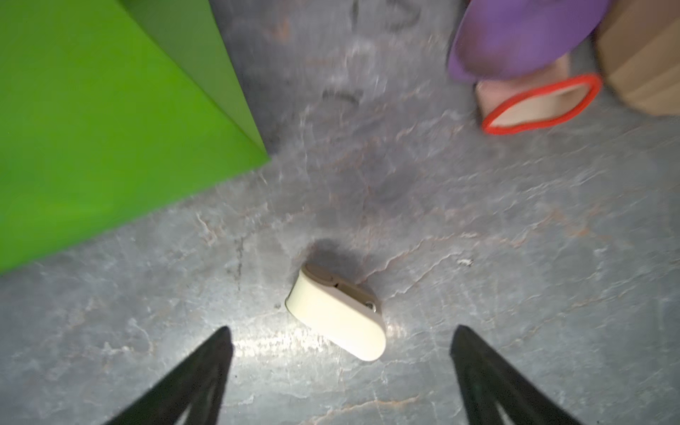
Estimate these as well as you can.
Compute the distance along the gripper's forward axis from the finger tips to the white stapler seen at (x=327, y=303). 1.7 in
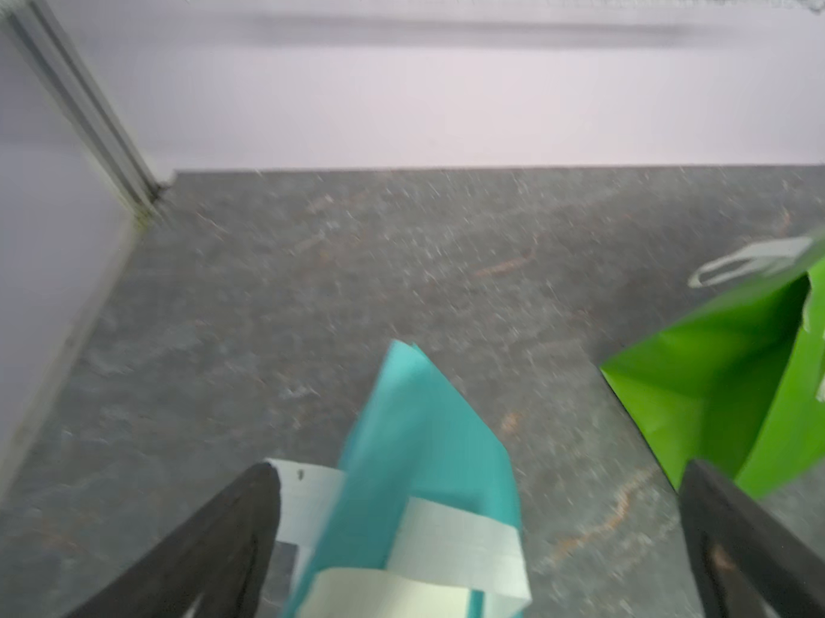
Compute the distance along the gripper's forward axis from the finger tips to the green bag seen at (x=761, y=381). 5.7 in
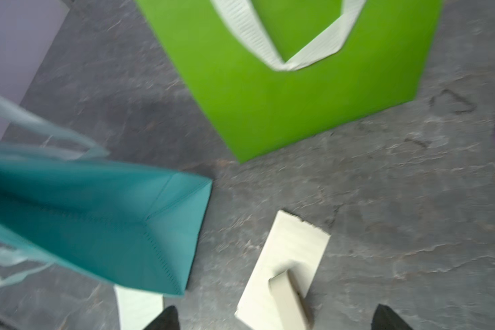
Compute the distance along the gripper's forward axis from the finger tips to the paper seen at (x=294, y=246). 6.4 in
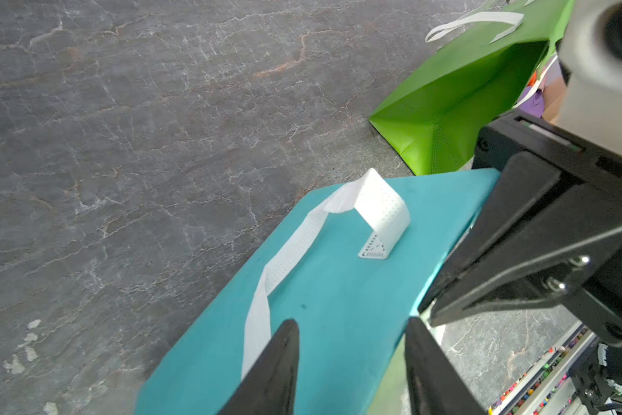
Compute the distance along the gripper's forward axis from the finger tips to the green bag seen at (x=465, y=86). 10.2 in
